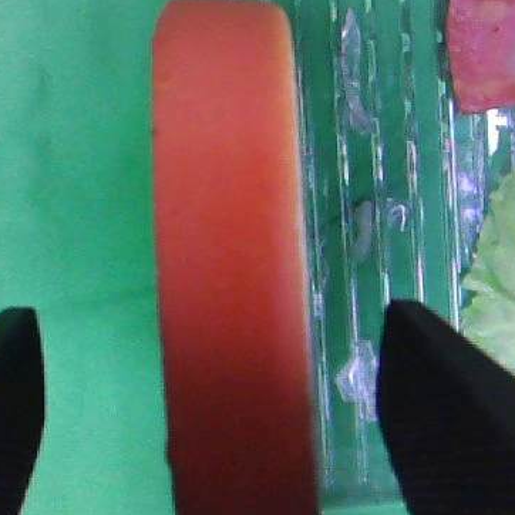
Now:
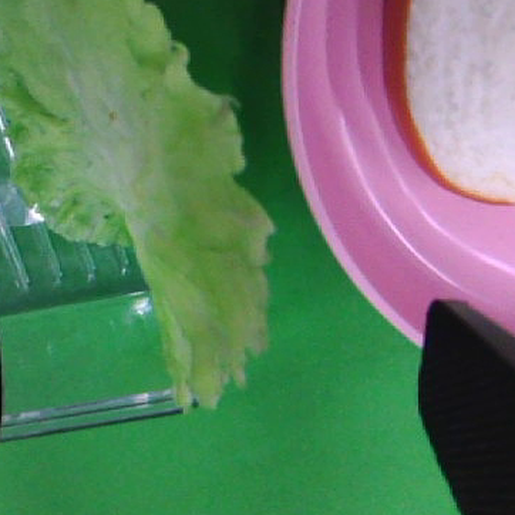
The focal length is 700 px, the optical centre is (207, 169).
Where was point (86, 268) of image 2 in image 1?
hidden
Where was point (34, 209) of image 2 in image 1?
hidden
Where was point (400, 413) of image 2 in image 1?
out of view
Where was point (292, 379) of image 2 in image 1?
out of view
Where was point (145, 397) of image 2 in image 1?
out of view
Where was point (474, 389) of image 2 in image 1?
on the gripper
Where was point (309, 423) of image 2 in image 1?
out of view
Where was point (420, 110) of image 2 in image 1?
out of view
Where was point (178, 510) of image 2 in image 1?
out of view
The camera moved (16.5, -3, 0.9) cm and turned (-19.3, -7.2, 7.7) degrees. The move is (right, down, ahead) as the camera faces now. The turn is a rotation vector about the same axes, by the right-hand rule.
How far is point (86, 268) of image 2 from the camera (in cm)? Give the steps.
In image 1: hidden, so can't triangulate
Depth ≈ 21.9 cm
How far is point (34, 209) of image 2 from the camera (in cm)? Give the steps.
In image 1: hidden, so can't triangulate
Depth ≈ 21.2 cm
